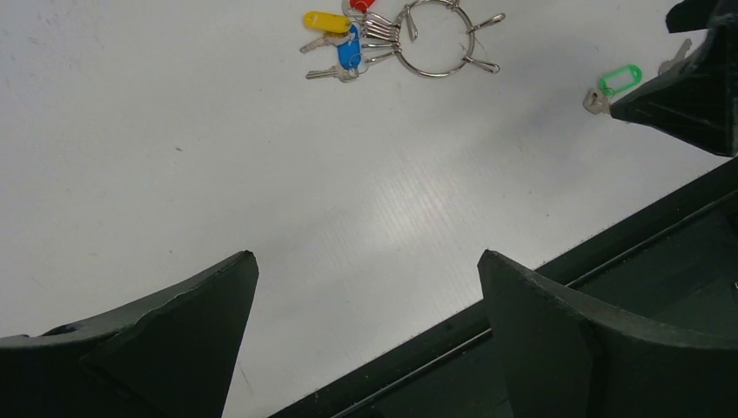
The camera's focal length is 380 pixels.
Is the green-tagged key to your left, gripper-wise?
no

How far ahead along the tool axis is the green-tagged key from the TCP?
Counting only the direction the gripper points, the green-tagged key is ahead of the jaw tips by 27.7 centimeters.

